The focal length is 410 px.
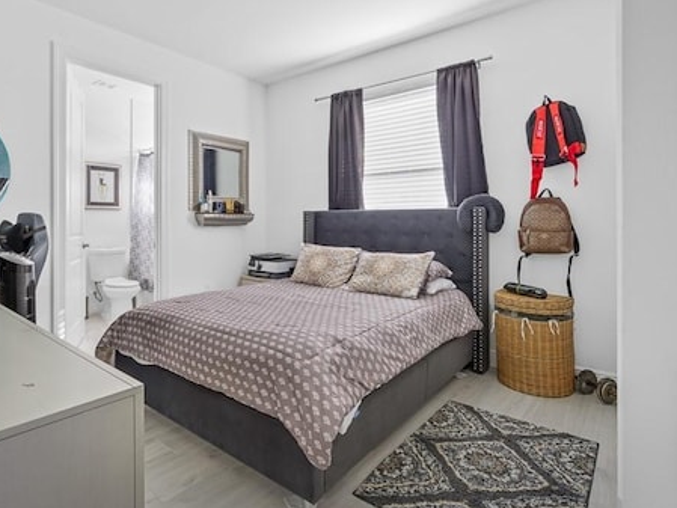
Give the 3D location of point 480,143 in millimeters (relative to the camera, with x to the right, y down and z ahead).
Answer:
(1068, -855, 3275)

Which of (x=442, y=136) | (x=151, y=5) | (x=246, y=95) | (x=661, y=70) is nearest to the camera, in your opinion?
(x=661, y=70)

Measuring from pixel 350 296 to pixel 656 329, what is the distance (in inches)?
95.5

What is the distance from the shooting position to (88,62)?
2.94m

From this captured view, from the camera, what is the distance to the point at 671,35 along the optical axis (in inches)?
22.9

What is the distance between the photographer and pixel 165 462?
6.32ft

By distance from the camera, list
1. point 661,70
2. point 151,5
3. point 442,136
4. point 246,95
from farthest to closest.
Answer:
point 246,95, point 442,136, point 151,5, point 661,70

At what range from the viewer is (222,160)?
4126mm

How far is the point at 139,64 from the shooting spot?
3289 millimetres

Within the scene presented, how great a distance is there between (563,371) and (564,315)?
13.9 inches

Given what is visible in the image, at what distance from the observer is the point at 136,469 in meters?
0.82

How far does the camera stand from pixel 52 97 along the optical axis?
9.00 feet

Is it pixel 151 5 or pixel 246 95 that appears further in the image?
pixel 246 95

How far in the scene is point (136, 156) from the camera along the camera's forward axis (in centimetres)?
496

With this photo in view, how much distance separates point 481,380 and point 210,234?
271 centimetres

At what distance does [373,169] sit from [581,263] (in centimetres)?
180

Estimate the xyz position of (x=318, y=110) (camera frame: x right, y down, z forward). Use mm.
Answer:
(-220, -1484, 4189)

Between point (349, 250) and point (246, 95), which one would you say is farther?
point (246, 95)

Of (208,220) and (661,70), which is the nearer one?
(661,70)

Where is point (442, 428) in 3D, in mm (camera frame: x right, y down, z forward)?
(548, 944, 2374)

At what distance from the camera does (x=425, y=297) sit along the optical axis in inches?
117

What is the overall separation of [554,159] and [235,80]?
10.1ft

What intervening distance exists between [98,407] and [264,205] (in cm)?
401
